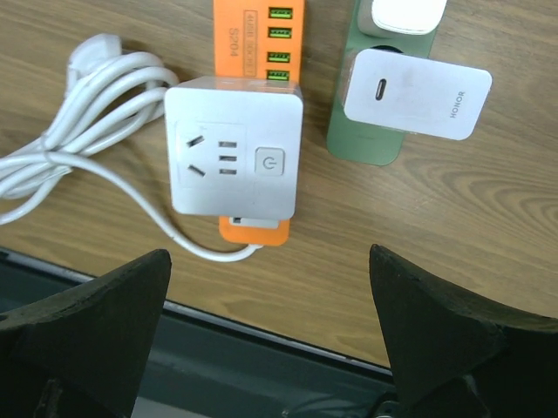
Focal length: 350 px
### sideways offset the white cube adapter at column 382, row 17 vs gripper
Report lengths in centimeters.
I'd say 4.3 centimeters right.

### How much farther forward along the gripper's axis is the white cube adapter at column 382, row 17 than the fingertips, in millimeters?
Around 55 millimeters to go.

